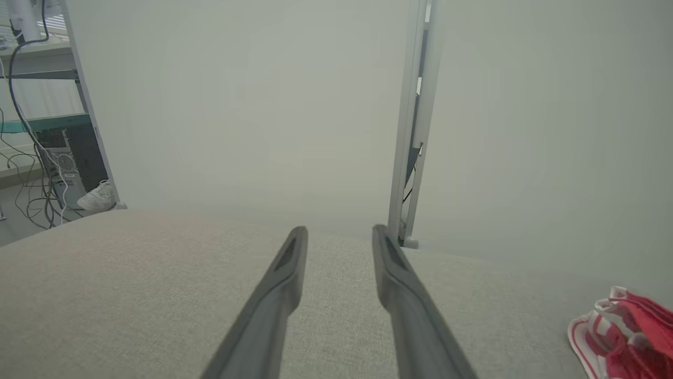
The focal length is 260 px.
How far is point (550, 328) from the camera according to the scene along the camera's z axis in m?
0.270

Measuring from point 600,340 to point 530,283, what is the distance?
0.117 meters

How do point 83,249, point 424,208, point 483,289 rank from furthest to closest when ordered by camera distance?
point 424,208
point 83,249
point 483,289

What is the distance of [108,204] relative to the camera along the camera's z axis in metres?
1.268

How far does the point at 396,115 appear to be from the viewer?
2.067 feet

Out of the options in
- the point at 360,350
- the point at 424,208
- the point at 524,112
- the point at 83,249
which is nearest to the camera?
the point at 360,350

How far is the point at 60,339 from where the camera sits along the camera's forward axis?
0.253m

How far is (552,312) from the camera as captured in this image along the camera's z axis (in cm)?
29.6

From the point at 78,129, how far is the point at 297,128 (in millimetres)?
1272

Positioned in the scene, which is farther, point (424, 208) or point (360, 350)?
point (424, 208)

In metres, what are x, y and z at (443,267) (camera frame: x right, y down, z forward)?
(0.161, 0.084, 0.387)

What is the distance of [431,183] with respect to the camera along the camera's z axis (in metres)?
0.667

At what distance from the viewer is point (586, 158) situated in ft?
1.816

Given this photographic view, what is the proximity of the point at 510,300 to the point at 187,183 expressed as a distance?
0.894 metres

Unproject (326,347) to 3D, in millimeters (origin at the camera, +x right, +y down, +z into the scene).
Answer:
(-9, 130, 245)

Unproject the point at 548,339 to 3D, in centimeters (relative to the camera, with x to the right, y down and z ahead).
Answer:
(21.7, 13.1, 25.6)

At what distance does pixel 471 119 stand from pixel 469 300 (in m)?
0.455

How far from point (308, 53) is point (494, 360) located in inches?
27.14

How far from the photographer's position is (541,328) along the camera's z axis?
27.1 centimetres

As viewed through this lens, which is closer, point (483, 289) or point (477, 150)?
point (483, 289)

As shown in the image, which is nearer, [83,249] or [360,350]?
[360,350]

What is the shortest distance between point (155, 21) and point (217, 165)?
1.349 ft

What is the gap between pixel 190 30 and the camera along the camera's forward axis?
668 millimetres
